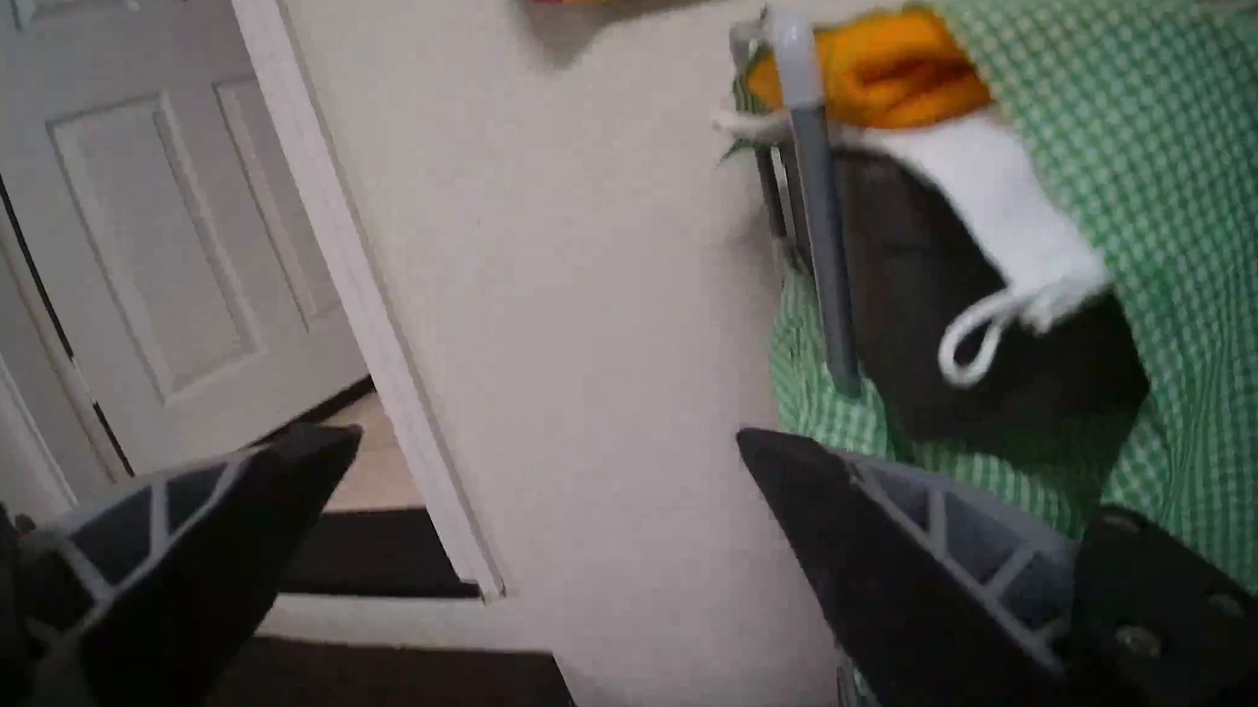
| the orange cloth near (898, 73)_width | 0.047 m. |
